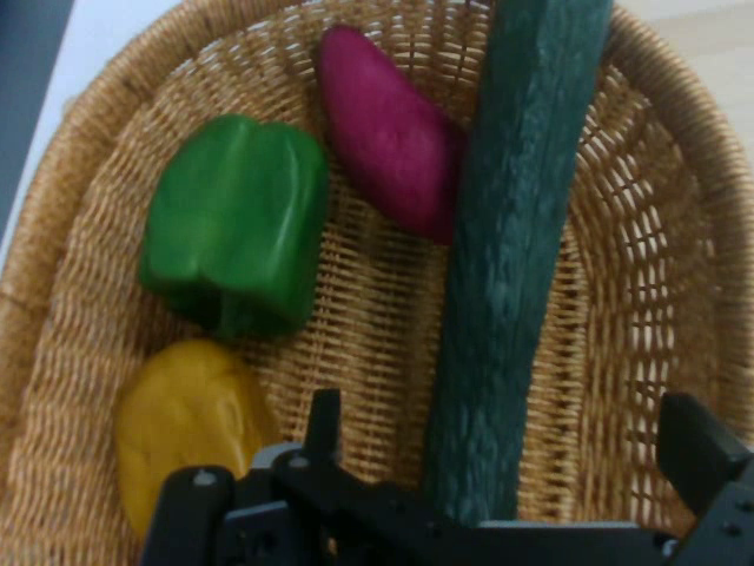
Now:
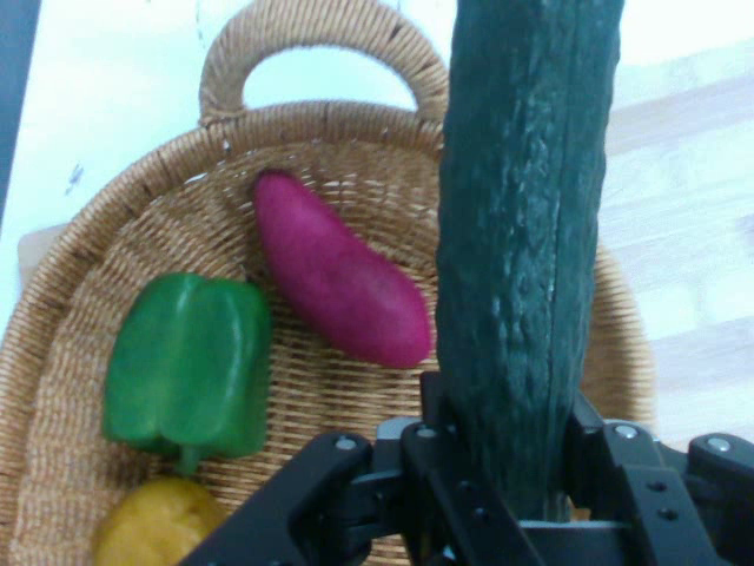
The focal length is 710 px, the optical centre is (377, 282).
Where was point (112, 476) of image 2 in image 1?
[141, 345]
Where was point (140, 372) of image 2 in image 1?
[186, 208]
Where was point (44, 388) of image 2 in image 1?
[77, 229]
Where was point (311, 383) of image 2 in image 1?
[364, 266]
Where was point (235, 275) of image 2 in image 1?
hidden
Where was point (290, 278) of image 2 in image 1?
[353, 137]
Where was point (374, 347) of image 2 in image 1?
[440, 216]
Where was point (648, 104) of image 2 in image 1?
out of view
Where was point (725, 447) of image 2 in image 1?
out of view
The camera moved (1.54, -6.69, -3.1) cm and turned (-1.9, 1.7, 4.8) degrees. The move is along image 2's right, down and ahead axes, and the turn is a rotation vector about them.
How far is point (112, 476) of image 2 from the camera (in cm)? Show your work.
Same point in image 1: (141, 345)
Lens distortion: small
Corrected for the turn = (141, 345) rotated by (1.9, -1.7, -4.8) degrees = (123, 342)
Parallax in y = 342 - 476 = -134 px
Pixels from centre = 342 - 282 = 60 px
Depth = (focal length * move down - pixels from centre * move ahead) / parallax = (710 * (-6.69) - 60 * (-3.1)) / (-134) = (-4749.9 - (-186)) / (-134) = -4563.9 / (-134) = 34.1 cm
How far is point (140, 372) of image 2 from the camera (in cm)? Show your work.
Same point in image 1: (186, 208)
Lens distortion: small
Corrected for the turn = (186, 208) rotated by (1.9, -1.7, -4.8) degrees = (156, 201)
Parallax in y = 201 - 372 = -171 px
Pixels from centre = 201 - 282 = -81 px
Depth = (focal length * move down - pixels from centre * move ahead) / parallax = (710 * (-6.69) - (-81) * (-3.1)) / (-171) = (-4749.9 - 251.1) / (-171) = -5001 / (-171) = 29.2 cm
